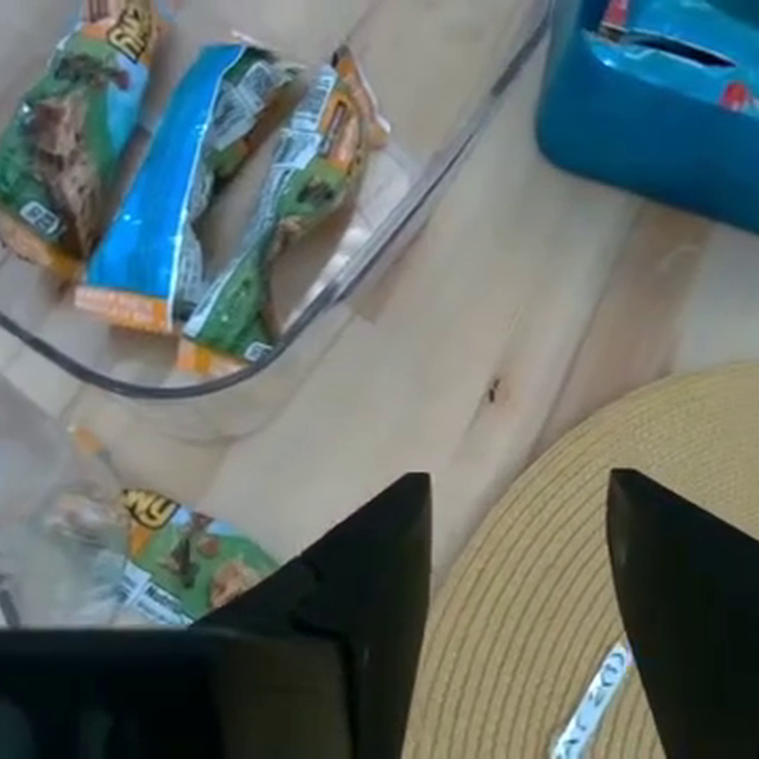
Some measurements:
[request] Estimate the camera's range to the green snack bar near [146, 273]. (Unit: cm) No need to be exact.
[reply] 22
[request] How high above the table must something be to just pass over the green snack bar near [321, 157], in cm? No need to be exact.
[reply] 4
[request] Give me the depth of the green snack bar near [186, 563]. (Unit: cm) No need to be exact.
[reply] 22
